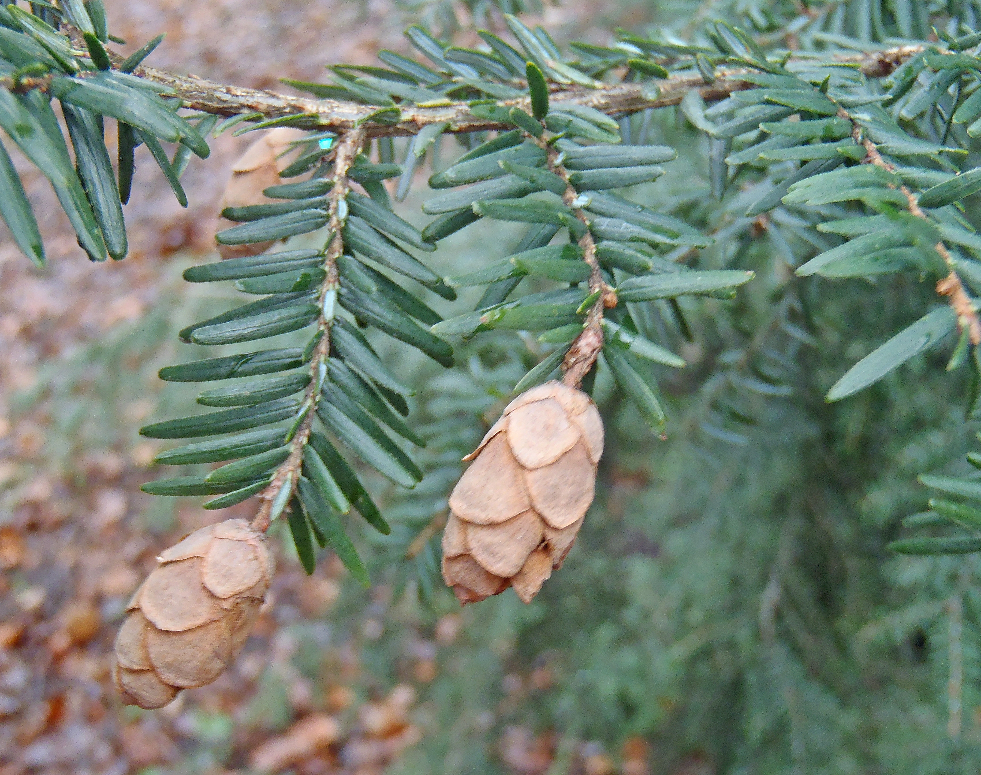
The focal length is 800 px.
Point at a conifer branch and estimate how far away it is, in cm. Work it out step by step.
Location: (460, 114)
Edge pixels: (41, 87), (920, 45)
Span in the image = sqrt((920 - 41)^2 + (87 - 45)^2) = 880 px
True span ≈ 8.6 cm
Depth = focal length * true span / span in the image = 800 * 8.6 / 880 = 7.8 cm
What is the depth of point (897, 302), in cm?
11.4
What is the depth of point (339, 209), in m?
0.07
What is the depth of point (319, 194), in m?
0.08
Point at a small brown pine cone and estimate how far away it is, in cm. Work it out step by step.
Location: (523, 494)
Edge pixels: (464, 604), (576, 390)
Span in the image = sqrt((576 - 464)^2 + (604 - 390)^2) = 242 px
True span ≈ 1.8 cm
Depth = focal length * true span / span in the image = 800 * 1.8 / 242 = 6.0 cm
